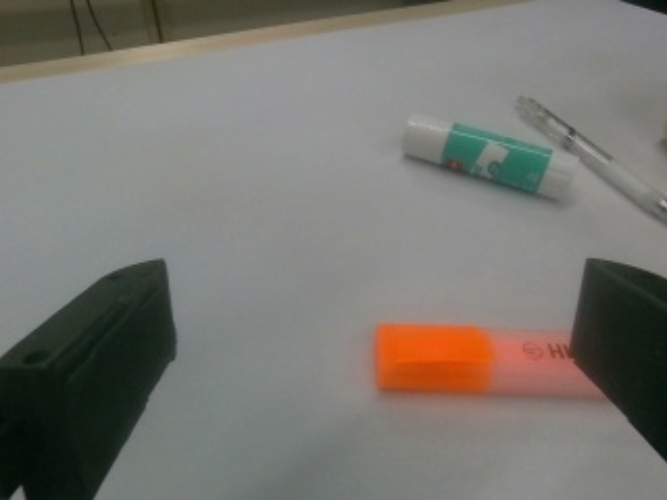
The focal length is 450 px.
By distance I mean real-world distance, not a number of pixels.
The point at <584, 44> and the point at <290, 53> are 29.8 cm apart.
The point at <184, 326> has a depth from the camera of 18.6 cm.
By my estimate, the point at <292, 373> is 17.2 cm from the camera.
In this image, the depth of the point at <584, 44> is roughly 45.7 cm.
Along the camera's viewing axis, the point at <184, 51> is 45.1 cm out.
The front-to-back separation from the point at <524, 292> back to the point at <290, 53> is 19.4 cm.
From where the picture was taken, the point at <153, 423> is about 15.5 cm away.
